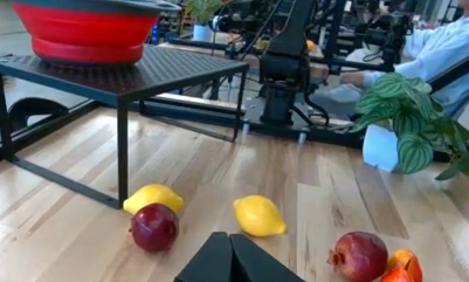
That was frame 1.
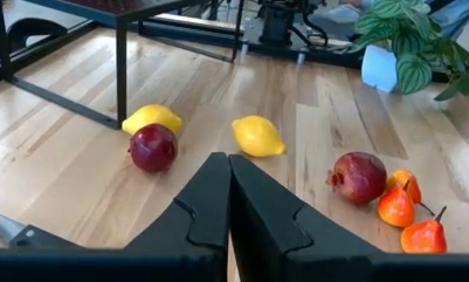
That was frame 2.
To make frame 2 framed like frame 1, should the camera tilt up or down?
up

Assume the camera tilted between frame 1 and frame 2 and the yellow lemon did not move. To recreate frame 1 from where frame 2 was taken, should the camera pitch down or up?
up

